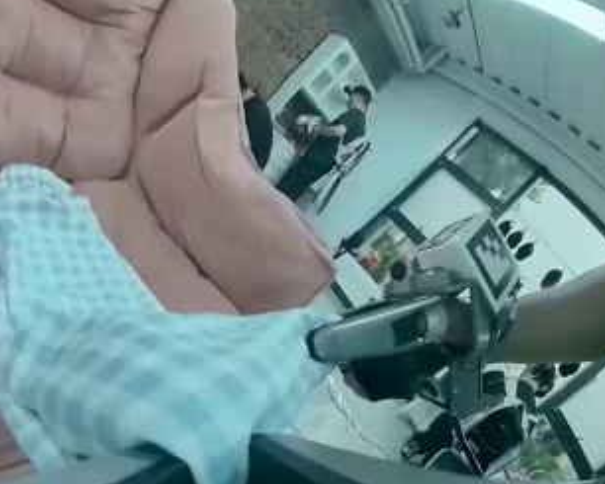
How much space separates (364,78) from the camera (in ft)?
10.510

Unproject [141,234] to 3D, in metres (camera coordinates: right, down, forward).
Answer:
(-0.238, -0.018, 0.404)

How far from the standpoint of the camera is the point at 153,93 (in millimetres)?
489

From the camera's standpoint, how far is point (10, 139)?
0.940 ft

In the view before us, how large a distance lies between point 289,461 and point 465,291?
8.29 inches

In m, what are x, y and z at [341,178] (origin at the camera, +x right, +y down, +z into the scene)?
(0.416, -0.673, 3.276)

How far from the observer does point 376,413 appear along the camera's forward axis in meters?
1.788

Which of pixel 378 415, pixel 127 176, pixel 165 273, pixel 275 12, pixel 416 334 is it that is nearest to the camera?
pixel 416 334

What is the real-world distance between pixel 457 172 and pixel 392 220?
90.4 centimetres

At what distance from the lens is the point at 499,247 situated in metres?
0.250

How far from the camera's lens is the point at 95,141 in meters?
0.412

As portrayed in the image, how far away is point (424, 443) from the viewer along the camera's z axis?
1713 mm

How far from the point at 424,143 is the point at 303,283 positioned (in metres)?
3.574

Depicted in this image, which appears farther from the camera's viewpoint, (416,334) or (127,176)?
(127,176)

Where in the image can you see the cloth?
(141, 376)

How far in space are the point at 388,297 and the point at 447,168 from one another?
11.814 feet

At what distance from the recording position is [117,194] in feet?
1.411

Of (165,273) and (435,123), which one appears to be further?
(435,123)
